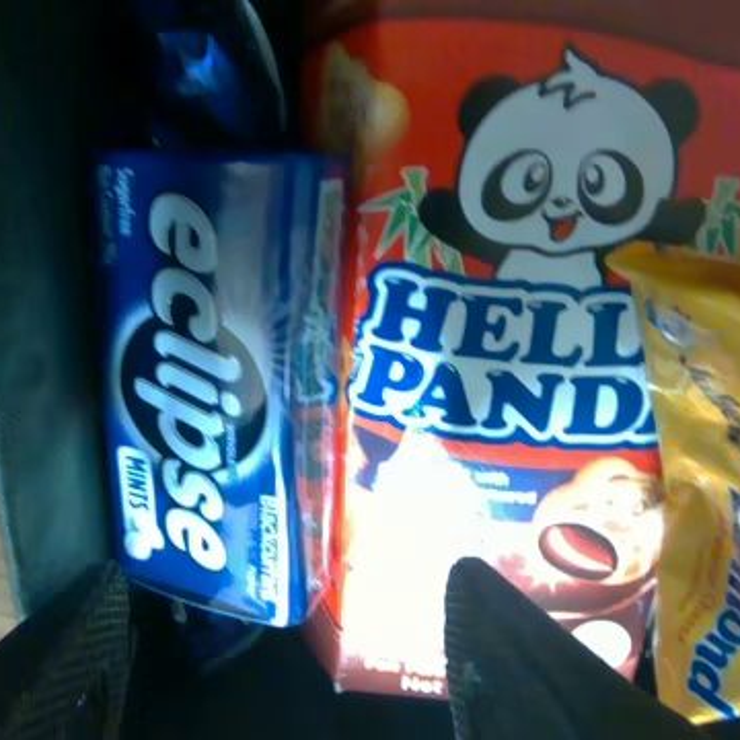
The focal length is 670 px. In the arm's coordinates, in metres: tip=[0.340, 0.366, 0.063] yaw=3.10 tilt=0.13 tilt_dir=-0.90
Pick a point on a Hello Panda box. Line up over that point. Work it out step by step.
Hello Panda box: at (556, 126)
Going straight down, the gripper lands at: (287, 538)
Offset right in the picture ≈ 0.037 m
Offset up in the picture ≈ 0.066 m
Picture right, in the arm's axes = (cos(yaw), sin(yaw)) = (cos(3.10), sin(3.10)) = (-0.999, 0.042)
Picture up, in the arm's axes = (-sin(yaw), cos(yaw)) = (-0.042, -0.999)
Move = offset right * picture right + offset up * picture up = 0.037 * (-0.999, 0.042) + 0.066 * (-0.042, -0.999) = (-0.040, -0.064) m
New position = tip + move = (0.340, 0.366) + (-0.040, -0.064) = (0.300, 0.302) m
Distance to move = sqrt((-0.040)^2 + (-0.064)^2) = 0.075 m
Already lined up (within 0.02 m)? 0.075 >= 0.02, so no
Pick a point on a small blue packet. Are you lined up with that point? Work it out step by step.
Small blue packet: at (223, 223)
Going straight down, the gripper lands at: (287, 538)
Offset right in the picture ≈ -0.009 m
Offset up in the picture ≈ 0.053 m
Picture right, in the arm's axes = (cos(yaw), sin(yaw)) = (cos(3.10), sin(3.10)) = (-0.999, 0.042)
Picture up, in the arm's axes = (-sin(yaw), cos(yaw)) = (-0.042, -0.999)
Move = offset right * picture right + offset up * picture up = -0.009 * (-0.999, 0.042) + 0.053 * (-0.042, -0.999) = (0.007, -0.053) m
New position = tip + move = (0.340, 0.366) + (0.007, -0.053) = (0.347, 0.313) m
Distance to move = sqrt(0.007^2 + (-0.053)^2) = 0.053 m
Lined up (within 0.02 m)? 0.053 >= 0.02, so no
